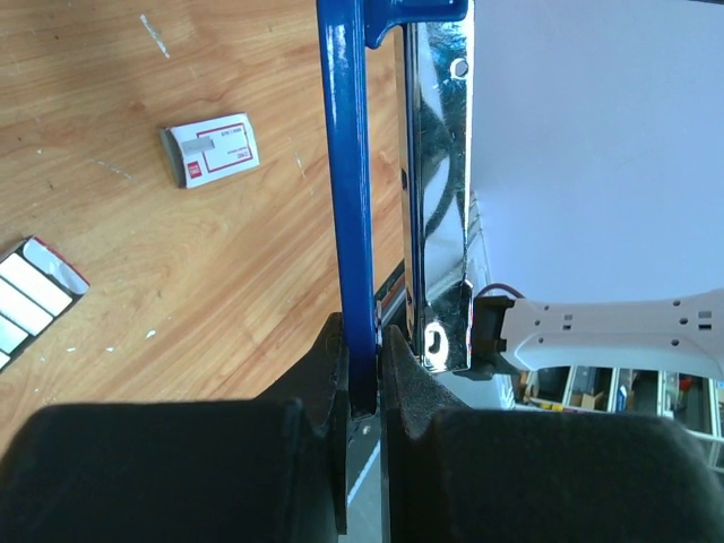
depth from camera for the surface at (591, 284)
Answer in a sentence.
The range from the camera to the surface at (591, 284) is 76.7 centimetres.
Less than 30 centimetres from the camera: is that where the surface at (37, 385) is? Reply YES or NO.
YES
The surface at (151, 20) nearer to the lens than the surface at (595, 225)? Reply YES or NO.
YES
Is it the surface at (587, 242) or the surface at (36, 103) that's farther from the camera? Answer in a sentence.
Between the surface at (36, 103) and the surface at (587, 242), the one that lies farther from the camera is the surface at (587, 242).
Give the depth of the surface at (152, 18) relative to the camera. Answer in a sentence.
Looking through the camera, the surface at (152, 18) is about 27.2 centimetres away.
